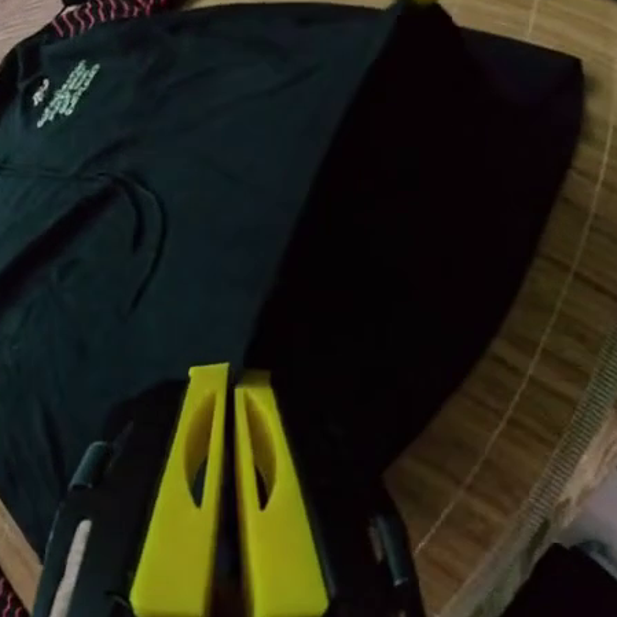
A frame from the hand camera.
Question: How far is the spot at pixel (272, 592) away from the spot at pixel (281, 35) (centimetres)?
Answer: 30.7 centimetres

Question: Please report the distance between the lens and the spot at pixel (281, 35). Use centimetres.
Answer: 24.2 centimetres

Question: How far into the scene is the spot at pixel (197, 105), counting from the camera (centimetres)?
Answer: 24.9 centimetres

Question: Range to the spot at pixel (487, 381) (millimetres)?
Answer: 168 millimetres

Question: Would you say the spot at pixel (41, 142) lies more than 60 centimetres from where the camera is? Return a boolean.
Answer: False

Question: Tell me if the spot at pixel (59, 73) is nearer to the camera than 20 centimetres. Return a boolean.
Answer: False

